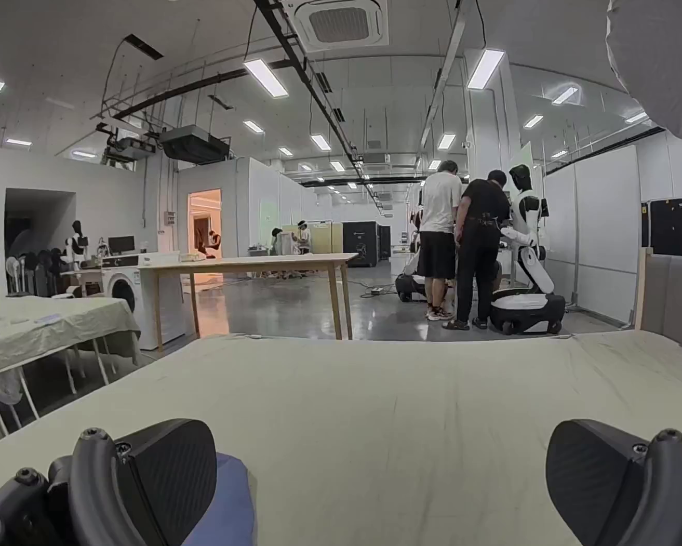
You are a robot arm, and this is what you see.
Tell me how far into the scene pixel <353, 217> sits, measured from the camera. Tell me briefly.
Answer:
Pixel <353, 217> sits about 8.12 m away.
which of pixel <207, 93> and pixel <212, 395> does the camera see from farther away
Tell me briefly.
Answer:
My answer is pixel <207, 93>.
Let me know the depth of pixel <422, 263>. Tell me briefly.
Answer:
Around 3.04 m.
